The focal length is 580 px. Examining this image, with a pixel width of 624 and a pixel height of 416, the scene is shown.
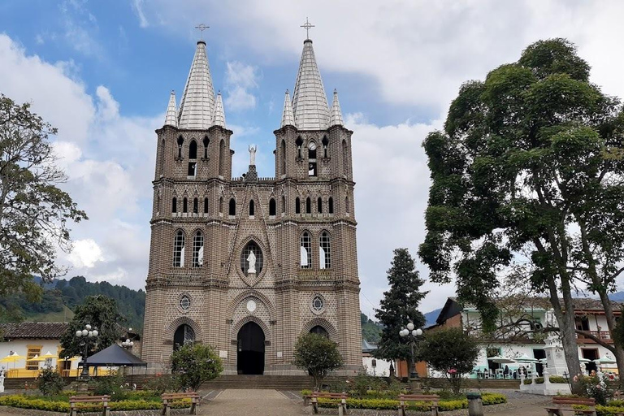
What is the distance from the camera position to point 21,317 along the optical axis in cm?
2025

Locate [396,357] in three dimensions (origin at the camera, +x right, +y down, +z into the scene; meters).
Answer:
(5.19, 9.17, 35.34)

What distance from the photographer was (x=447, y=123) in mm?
26391

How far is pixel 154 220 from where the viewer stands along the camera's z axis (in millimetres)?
37812

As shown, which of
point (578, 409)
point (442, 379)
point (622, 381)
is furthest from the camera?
point (442, 379)

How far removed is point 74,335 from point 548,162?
99.9 ft

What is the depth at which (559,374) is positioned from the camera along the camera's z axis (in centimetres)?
2645

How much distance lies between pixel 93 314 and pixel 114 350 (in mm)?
12747

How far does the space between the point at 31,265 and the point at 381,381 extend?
14164 mm

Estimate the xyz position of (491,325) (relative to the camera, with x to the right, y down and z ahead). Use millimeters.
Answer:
(6853, 4471, 22000)

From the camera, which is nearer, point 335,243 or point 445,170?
point 445,170

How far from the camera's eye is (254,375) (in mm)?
33531

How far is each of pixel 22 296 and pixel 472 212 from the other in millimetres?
17678

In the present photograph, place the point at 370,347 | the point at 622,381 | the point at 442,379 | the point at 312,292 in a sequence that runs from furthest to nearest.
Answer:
the point at 370,347, the point at 312,292, the point at 442,379, the point at 622,381

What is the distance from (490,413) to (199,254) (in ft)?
79.1

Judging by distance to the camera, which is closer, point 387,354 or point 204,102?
point 387,354

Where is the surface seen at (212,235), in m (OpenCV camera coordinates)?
(-6.44, 1.76, 37.41)

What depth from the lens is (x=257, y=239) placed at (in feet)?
127

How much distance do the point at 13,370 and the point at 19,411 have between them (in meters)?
22.6

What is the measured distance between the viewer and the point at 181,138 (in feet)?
133

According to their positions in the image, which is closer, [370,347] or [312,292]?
[312,292]

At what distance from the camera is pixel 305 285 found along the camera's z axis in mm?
37219

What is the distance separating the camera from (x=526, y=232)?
70.1 ft
